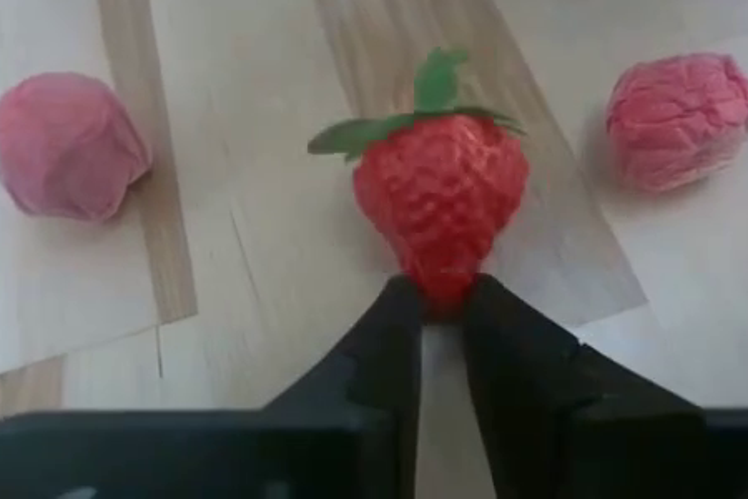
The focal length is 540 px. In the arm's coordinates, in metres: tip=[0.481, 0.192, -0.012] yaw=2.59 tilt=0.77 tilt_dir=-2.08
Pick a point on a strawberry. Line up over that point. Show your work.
Strawberry: pixel (441, 200)
Spot straight below the gripper: (440, 293)
Offset right in the image: about -0.001 m
Offset up in the image: about 0.013 m
Image right, in the arm's axes = (cos(yaw), sin(yaw)) = (cos(2.59), sin(2.59)) = (-0.852, 0.524)
Image up, in the arm's axes = (-sin(yaw), cos(yaw)) = (-0.524, -0.852)
Move = offset right * image right + offset up * image up = -0.001 * (-0.852, 0.524) + 0.013 * (-0.524, -0.852) = (-0.006, -0.012) m
New position = tip + move = (0.481, 0.192) + (-0.006, -0.012) = (0.475, 0.180) m
Length of the move = sqrt((-0.006)^2 + (-0.012)^2) = 0.013 m
Already lined up (within 0.02 m)? 0.013 < 0.02, so yes
